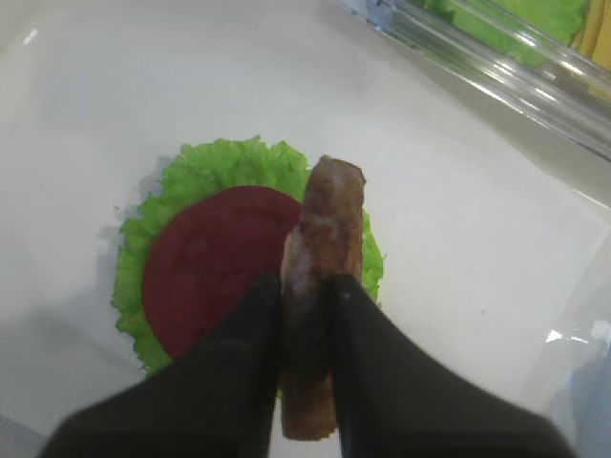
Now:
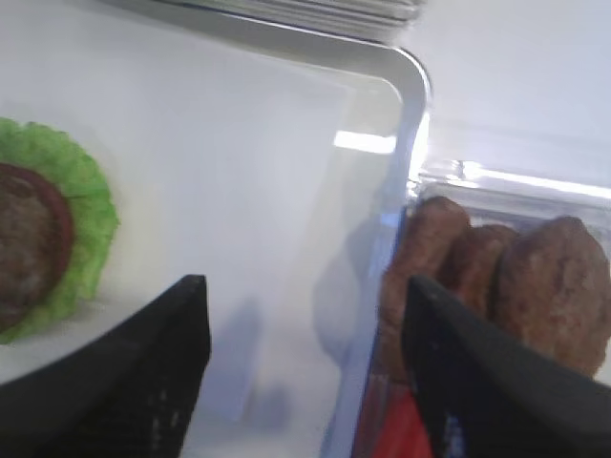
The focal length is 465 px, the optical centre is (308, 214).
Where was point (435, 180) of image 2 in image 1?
out of view
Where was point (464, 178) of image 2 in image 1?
out of view
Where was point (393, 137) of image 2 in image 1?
out of view
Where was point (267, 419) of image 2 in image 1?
out of view
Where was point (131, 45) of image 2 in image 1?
[417, 116]
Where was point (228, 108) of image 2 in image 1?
[491, 207]
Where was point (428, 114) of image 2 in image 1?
out of view
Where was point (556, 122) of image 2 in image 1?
out of view
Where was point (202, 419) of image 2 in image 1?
out of view
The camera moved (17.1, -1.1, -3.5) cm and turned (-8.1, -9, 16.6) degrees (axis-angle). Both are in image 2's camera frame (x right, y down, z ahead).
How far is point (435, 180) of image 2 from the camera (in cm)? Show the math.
Match in image 1: out of view, so can't triangulate
Depth by eye ≈ 26.4 cm
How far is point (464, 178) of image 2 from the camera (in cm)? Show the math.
Match in image 1: out of view, so can't triangulate
Depth by eye ≈ 26.5 cm
